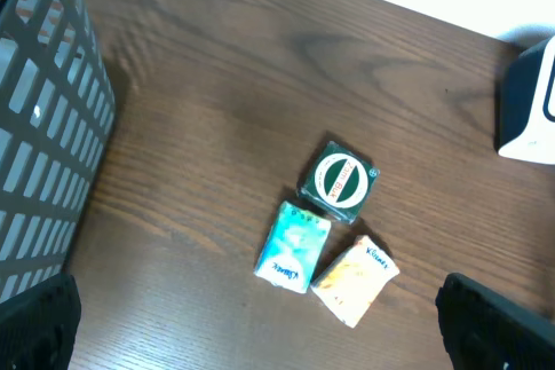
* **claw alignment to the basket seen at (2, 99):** Left: 113 millimeters, then up: 26 millimeters.
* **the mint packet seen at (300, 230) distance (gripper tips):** 265 millimeters.
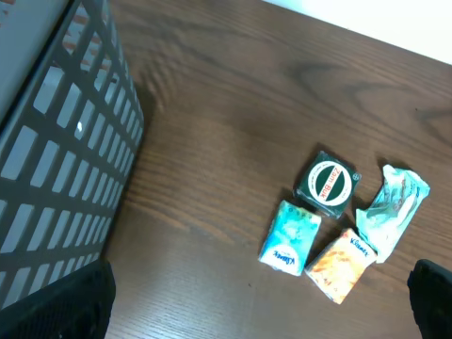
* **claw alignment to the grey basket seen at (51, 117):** Left: 111 millimeters, then up: 26 millimeters.
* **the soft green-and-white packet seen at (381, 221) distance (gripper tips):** 306 millimeters.
